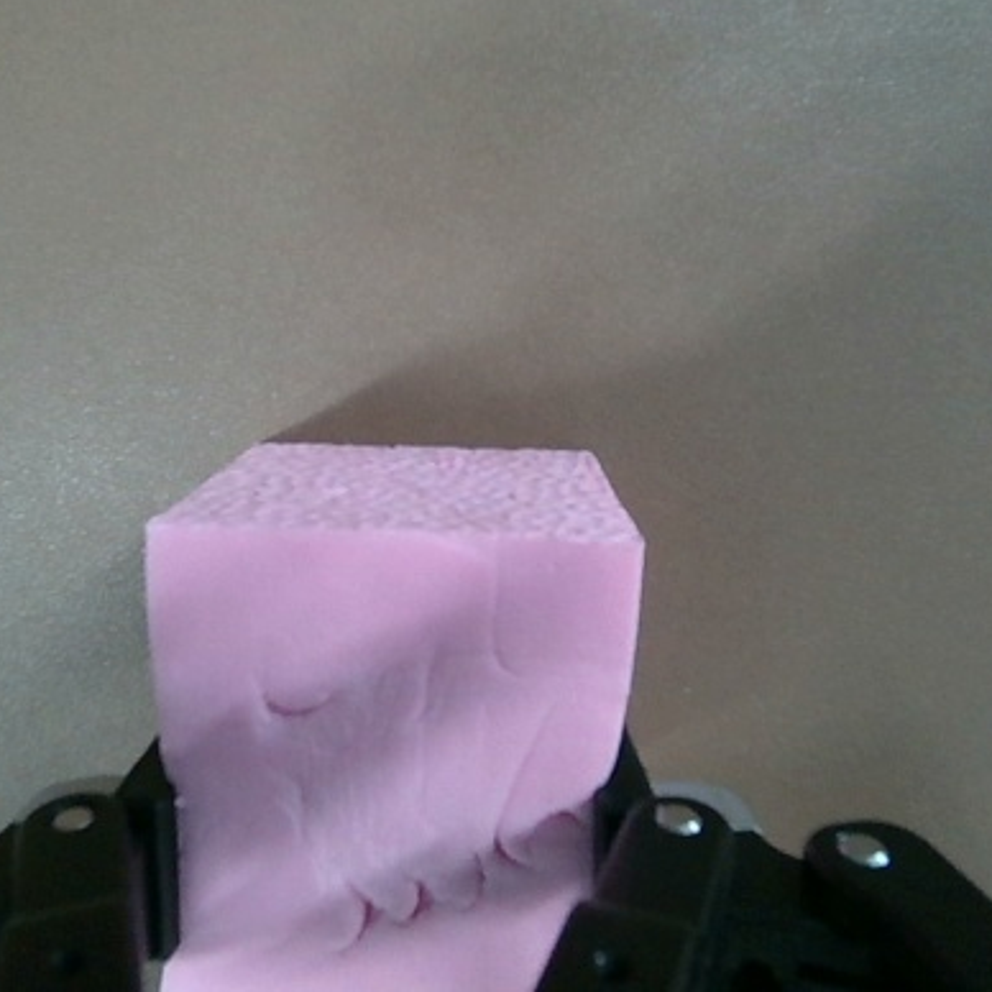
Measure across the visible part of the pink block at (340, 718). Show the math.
True size ≈ 5.6 cm
Opposite edges: (162, 718), (622, 718)
Size in pixels = 622 − 162 = 460 px
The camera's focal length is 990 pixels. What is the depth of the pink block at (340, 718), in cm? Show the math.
Depth = focal length × true size / size in pixels = 990 × 5.6 / 460 = 12.1 cm
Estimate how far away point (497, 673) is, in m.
0.120
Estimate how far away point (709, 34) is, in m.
0.169
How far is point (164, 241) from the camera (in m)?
0.174
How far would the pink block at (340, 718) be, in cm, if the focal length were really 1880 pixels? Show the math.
Depth = focal length × true size / size in pixels = 1880 × 5.6 / 460 = 22.9 cm
